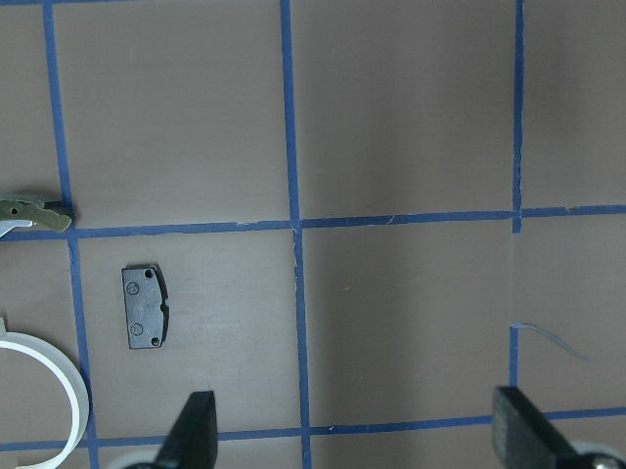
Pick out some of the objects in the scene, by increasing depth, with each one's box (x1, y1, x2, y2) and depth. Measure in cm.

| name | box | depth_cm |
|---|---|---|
| green plastic clip | [0, 194, 73, 236] | 46.2 |
| white plastic ring | [0, 318, 89, 469] | 48.4 |

